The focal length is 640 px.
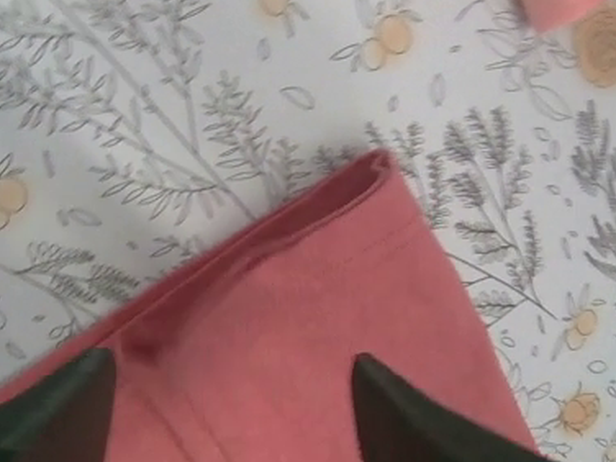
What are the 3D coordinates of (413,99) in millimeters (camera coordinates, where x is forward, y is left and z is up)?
(224, -35, 43)

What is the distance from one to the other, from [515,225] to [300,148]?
90mm

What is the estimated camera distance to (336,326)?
0.221 meters

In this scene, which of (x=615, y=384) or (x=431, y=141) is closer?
(x=431, y=141)

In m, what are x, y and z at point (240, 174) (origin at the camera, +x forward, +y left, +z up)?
(0.201, 0.021, 0.017)

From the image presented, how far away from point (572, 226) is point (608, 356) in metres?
0.060

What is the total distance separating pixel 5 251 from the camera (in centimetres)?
17.5

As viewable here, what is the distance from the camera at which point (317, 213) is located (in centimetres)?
21.3

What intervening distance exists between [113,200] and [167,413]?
7.0 centimetres

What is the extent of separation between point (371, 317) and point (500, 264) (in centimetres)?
5.6

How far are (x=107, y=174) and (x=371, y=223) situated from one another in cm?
8.9

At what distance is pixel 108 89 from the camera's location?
18.3cm

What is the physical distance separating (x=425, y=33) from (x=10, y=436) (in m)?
0.185

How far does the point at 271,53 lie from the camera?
20.2cm

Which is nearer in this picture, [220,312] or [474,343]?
[220,312]

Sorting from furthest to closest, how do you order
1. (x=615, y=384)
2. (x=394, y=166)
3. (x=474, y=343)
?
1. (x=615, y=384)
2. (x=474, y=343)
3. (x=394, y=166)

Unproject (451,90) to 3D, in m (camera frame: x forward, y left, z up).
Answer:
(0.229, -0.048, 0.047)

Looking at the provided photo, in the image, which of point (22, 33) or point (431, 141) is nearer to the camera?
point (22, 33)

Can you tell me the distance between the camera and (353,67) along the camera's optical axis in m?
0.213

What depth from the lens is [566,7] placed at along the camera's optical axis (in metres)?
0.224

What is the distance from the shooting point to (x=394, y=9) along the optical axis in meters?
0.217

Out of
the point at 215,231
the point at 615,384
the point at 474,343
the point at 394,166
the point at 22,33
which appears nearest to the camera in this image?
the point at 22,33

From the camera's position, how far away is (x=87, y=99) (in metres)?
0.180
